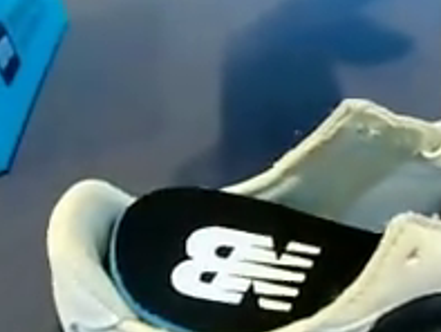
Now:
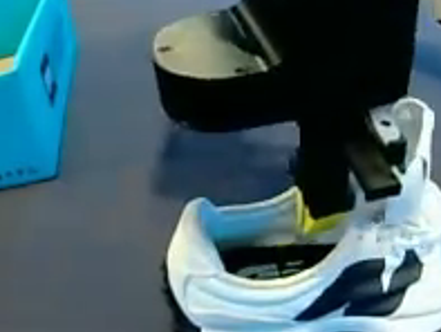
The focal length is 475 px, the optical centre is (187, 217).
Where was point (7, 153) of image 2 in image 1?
out of view
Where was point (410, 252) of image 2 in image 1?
out of view
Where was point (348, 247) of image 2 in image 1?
[391, 272]
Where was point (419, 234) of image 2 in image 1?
out of view
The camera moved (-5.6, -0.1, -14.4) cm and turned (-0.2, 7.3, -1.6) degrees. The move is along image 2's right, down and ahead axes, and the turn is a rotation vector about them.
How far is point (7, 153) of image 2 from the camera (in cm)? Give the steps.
In image 1: out of view, so can't triangulate
Estimated depth ≈ 48.2 cm
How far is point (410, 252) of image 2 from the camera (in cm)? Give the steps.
In image 1: out of view, so can't triangulate
Estimated depth ≈ 30.1 cm
